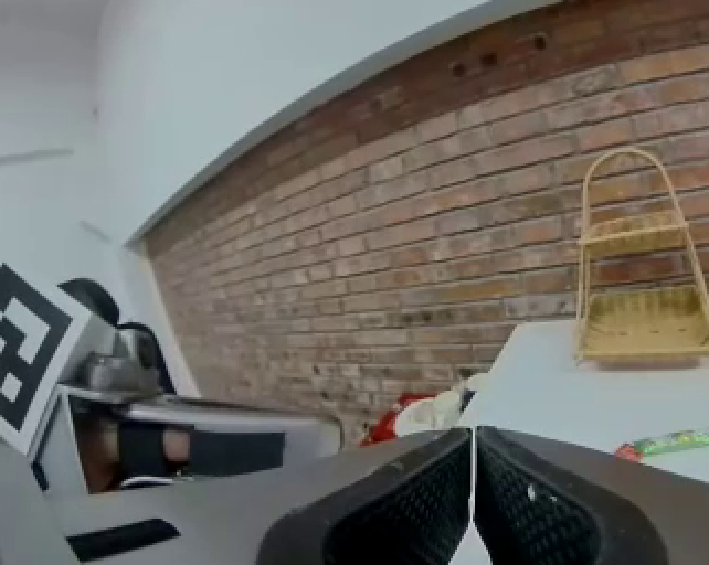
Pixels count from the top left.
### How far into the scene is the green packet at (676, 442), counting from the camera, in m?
0.22 m

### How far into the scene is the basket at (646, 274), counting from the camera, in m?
0.51 m

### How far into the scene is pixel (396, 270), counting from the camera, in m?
0.93 m

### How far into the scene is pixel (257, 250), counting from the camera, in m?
1.36 m

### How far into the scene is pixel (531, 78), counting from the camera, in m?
0.56 m

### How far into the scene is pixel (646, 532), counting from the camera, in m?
0.04 m

